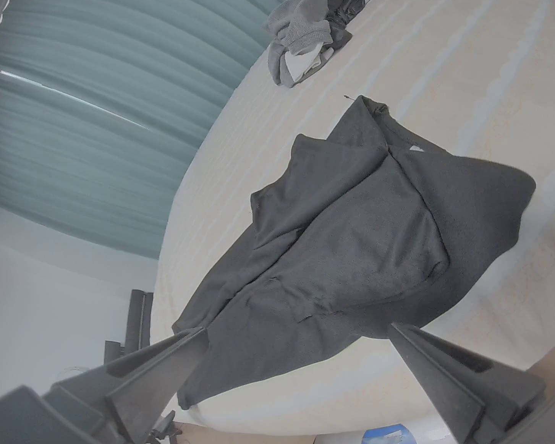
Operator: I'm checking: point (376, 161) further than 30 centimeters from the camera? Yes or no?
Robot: No
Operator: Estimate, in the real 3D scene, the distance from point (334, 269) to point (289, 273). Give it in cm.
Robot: My estimate is 5.4 centimeters.
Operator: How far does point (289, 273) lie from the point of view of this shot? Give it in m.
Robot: It's roughly 0.200 meters from the lens.
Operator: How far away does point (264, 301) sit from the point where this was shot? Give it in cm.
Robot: 21.9 centimeters from the camera.
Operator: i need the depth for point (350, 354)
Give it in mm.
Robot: It's about 128 millimeters away.
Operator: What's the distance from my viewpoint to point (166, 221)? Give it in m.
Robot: 2.072 meters, roughly.
